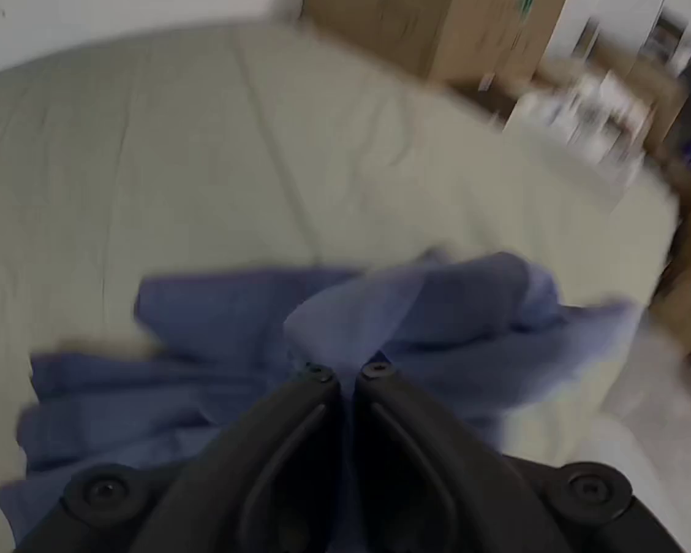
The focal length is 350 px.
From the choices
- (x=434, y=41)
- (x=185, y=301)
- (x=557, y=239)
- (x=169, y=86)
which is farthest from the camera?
(x=434, y=41)

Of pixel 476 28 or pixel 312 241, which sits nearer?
pixel 312 241

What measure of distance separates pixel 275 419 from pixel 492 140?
63.7 cm

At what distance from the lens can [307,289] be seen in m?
0.314

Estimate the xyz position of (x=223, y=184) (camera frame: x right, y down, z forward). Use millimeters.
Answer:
(-149, -108, 396)

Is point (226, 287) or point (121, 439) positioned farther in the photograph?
point (226, 287)

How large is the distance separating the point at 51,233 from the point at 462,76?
858mm

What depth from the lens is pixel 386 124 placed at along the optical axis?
539mm

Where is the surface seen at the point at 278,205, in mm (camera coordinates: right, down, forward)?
(-78, -80, 390)

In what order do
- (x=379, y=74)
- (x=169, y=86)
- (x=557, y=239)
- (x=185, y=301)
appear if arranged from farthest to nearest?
(x=379, y=74), (x=169, y=86), (x=557, y=239), (x=185, y=301)

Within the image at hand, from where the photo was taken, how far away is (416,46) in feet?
2.106

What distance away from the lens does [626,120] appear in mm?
780

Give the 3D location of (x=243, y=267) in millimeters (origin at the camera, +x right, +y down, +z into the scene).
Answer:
(-99, -7, 333)

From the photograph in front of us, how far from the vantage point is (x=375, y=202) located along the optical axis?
1.378 ft

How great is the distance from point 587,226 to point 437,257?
11.81 inches

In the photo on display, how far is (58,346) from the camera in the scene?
24.7 centimetres

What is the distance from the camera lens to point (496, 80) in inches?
31.10

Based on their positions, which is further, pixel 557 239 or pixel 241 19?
pixel 241 19

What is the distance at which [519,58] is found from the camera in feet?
2.524

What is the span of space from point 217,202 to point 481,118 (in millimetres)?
550

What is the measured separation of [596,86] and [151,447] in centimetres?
131.8

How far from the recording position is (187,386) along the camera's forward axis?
243 millimetres

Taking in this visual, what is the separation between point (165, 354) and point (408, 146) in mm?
437
